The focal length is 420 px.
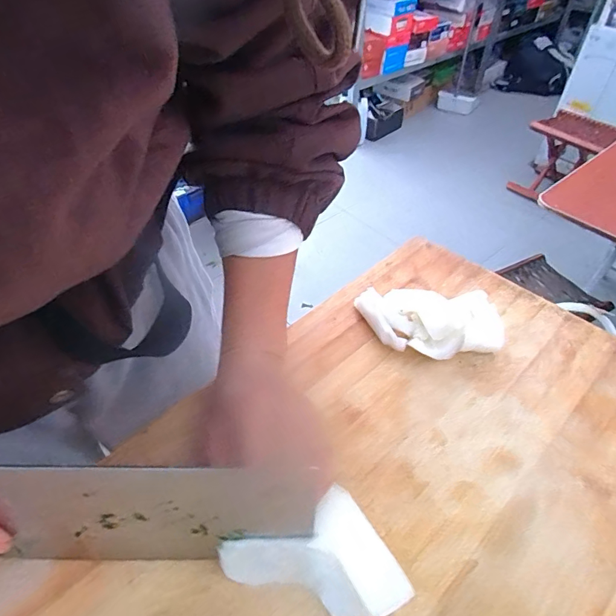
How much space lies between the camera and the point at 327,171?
29.4cm

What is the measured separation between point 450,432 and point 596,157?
1.660 meters

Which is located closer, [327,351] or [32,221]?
[32,221]

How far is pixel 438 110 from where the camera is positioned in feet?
7.809

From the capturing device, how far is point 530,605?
0.782 feet

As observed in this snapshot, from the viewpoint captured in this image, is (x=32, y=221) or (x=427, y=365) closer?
(x=32, y=221)

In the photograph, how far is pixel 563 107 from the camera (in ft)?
5.640

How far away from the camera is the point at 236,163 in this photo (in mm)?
272

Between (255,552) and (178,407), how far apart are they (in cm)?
12.8

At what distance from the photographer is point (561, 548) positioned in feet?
0.846

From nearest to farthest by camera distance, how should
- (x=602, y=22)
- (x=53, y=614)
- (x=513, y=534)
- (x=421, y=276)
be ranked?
1. (x=53, y=614)
2. (x=513, y=534)
3. (x=421, y=276)
4. (x=602, y=22)

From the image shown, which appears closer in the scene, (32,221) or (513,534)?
(32,221)

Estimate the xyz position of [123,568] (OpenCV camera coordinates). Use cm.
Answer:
(-11.0, 15.5, 25.3)

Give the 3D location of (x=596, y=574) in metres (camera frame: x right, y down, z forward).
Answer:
(0.168, 0.156, 0.247)

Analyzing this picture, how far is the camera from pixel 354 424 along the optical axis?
314 mm

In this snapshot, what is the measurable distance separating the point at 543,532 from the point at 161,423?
26.8 cm

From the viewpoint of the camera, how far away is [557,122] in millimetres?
1600

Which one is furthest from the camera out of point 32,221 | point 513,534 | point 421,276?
point 421,276

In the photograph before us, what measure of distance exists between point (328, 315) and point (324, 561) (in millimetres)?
204

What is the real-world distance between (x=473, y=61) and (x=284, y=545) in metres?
2.691

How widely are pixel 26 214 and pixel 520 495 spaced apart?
31.0cm

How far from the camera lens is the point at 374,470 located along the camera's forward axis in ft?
0.957

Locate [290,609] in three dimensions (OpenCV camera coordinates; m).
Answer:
(-0.010, 0.170, 0.238)
